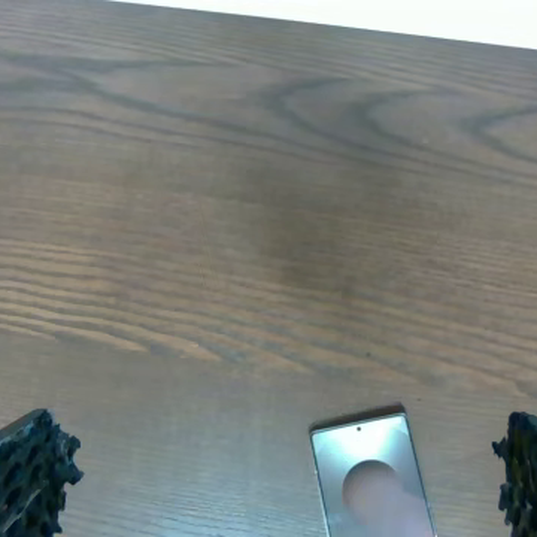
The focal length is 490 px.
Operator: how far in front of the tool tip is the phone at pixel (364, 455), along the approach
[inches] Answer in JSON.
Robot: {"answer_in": 7.7}
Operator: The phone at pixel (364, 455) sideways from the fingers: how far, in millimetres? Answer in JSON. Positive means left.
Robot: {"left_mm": -51}
